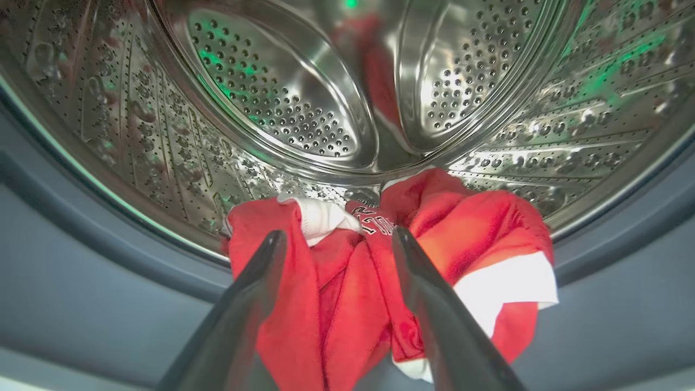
Find how much deeper the spot at <77, 249> is than the spot at <111, 365> in this image. [m] Round it.
roughly 0.02 m

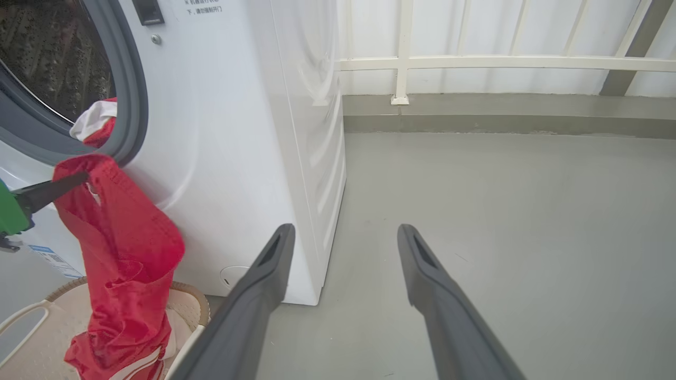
Find how much deeper the spot at <133, 135> is than the washer at <237, 132> in this image. [m] Round it.
roughly 0.04 m

